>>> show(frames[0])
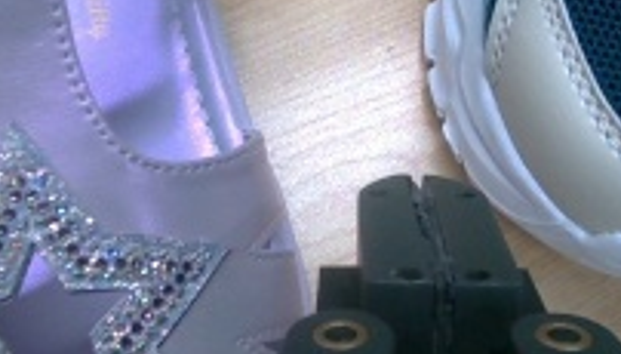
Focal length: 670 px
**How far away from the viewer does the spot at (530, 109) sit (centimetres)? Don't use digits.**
Twelve centimetres

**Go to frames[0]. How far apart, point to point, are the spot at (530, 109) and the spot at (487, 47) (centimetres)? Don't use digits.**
Two centimetres

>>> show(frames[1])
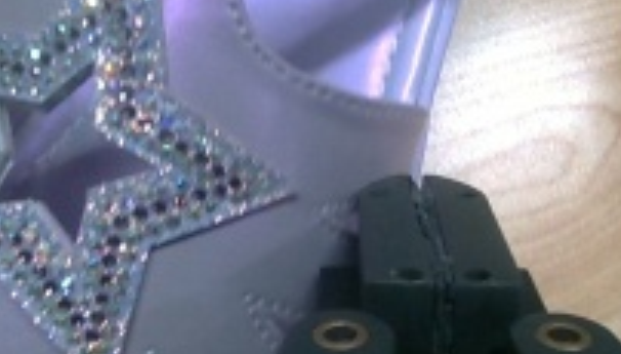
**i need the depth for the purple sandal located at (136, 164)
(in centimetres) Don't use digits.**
Nine centimetres

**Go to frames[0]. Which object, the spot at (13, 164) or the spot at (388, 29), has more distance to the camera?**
The spot at (388, 29)

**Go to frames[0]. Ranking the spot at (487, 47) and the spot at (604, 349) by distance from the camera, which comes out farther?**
The spot at (487, 47)

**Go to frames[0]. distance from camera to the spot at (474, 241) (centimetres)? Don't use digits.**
Nine centimetres

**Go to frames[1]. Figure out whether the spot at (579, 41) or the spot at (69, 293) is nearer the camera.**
The spot at (69, 293)

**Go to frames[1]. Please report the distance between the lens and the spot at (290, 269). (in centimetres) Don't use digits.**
Nine centimetres

